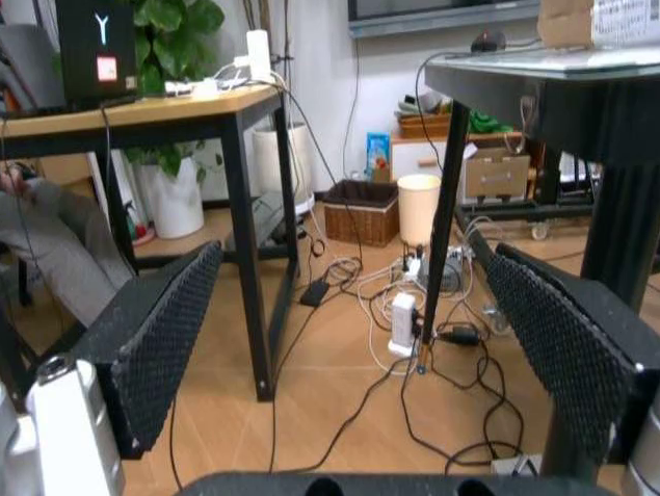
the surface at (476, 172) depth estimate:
2.04 metres
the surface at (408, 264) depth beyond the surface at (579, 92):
1.47 metres
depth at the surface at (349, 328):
1.40 metres
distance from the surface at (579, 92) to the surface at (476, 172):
1.98 metres
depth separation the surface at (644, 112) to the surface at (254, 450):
0.79 metres
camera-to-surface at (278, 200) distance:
2.09 metres
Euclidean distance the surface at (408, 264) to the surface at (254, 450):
1.01 metres
